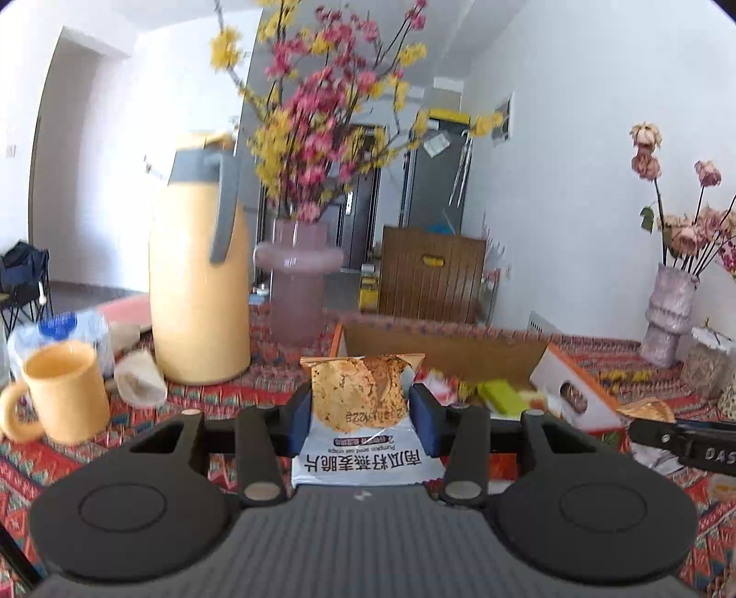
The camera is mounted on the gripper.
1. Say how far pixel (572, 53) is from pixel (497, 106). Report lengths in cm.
Roughly 108.9 cm
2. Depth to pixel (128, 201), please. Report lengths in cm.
Roughly 245.0 cm
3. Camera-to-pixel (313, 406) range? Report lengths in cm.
Roughly 13.2 cm
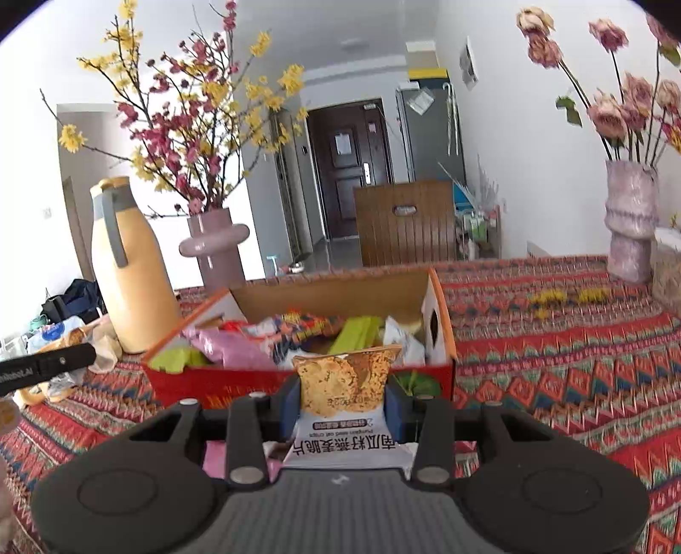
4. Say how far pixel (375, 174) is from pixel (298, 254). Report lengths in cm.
Roughly 180.0 cm
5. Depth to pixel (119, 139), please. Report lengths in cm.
Roughly 257.4 cm
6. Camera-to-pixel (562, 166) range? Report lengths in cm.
Roughly 87.0 cm
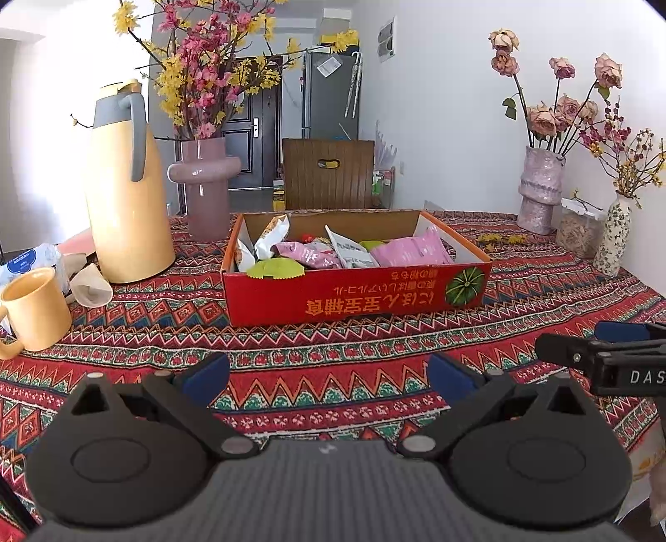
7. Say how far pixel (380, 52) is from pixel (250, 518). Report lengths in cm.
Roughly 276.4 cm
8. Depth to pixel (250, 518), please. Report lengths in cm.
Roughly 3.7 cm
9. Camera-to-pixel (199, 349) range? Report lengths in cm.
Roughly 29.6 cm
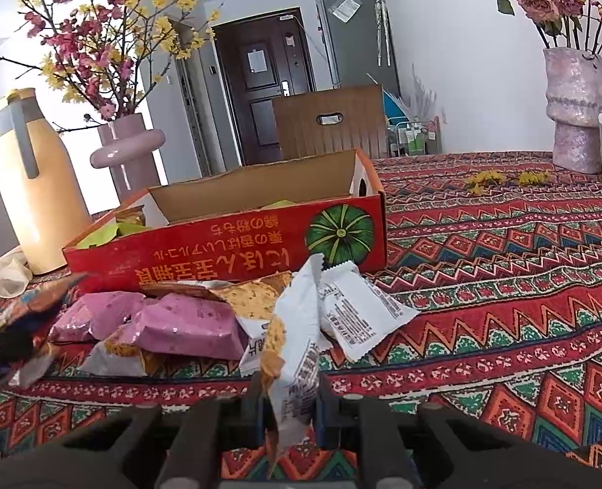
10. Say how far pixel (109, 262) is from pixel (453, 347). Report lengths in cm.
Roughly 30.8 cm
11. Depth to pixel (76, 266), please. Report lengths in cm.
Roughly 32.6 cm
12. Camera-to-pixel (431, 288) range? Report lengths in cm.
Roughly 27.3 cm
